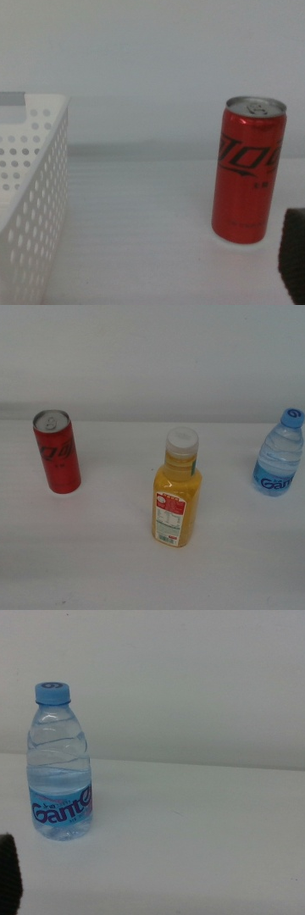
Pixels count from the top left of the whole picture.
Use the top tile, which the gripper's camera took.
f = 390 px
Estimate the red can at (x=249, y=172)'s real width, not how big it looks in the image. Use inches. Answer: Close to 2.1 in.
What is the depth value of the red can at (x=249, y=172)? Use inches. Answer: Approximately 14.2 in.
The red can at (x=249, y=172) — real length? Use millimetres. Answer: Best guess, 148 mm.
